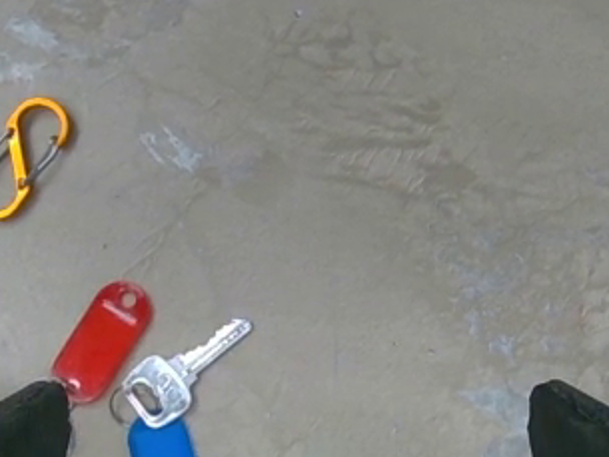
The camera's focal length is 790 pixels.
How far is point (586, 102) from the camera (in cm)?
30.3
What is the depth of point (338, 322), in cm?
29.6
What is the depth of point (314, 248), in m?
0.298
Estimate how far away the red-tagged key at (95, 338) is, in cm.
30.3
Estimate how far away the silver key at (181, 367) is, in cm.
29.1
